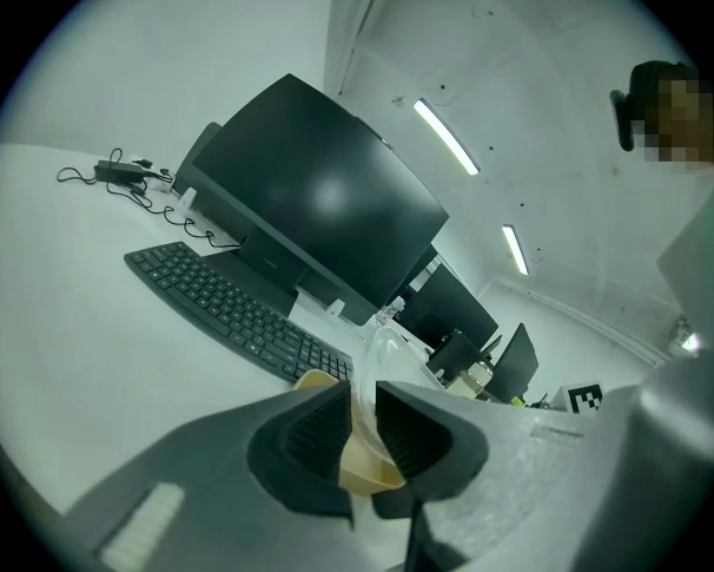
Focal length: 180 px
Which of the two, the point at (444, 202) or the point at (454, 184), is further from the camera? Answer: point at (444, 202)
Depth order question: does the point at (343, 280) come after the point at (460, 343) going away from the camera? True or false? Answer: false
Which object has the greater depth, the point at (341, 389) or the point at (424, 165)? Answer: point at (424, 165)
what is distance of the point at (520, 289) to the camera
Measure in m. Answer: 2.80
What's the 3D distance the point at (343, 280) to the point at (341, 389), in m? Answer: 0.29
